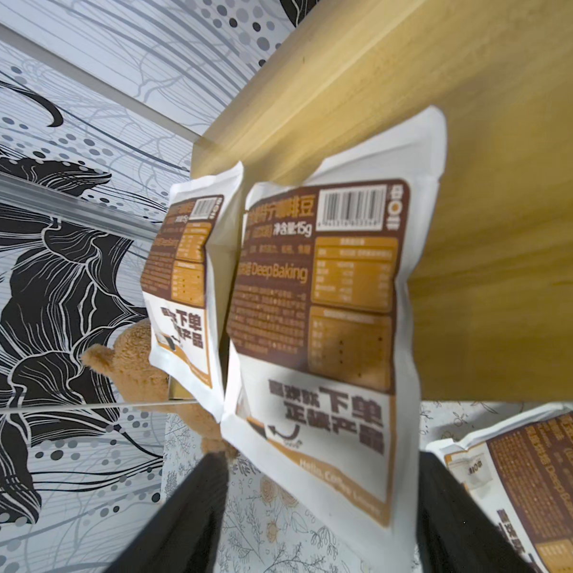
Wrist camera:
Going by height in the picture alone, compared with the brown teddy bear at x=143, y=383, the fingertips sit lower.
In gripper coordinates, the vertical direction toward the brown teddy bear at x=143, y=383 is down.
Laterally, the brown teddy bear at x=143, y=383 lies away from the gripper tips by 22.3 centimetres left.
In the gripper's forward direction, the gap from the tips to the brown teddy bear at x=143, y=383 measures 24.6 centimetres.
